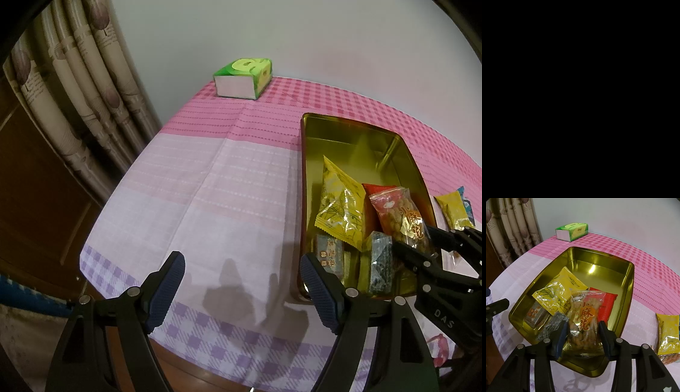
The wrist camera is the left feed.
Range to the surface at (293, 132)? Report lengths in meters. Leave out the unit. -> 0.281
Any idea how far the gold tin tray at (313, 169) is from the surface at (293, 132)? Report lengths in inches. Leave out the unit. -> 3.4
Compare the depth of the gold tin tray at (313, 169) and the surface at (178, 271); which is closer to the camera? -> surface at (178, 271)
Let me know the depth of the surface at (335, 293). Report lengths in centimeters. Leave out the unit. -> 6.9
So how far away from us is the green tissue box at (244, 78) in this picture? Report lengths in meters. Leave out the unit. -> 0.311
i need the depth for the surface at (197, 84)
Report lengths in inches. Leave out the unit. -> 20.4
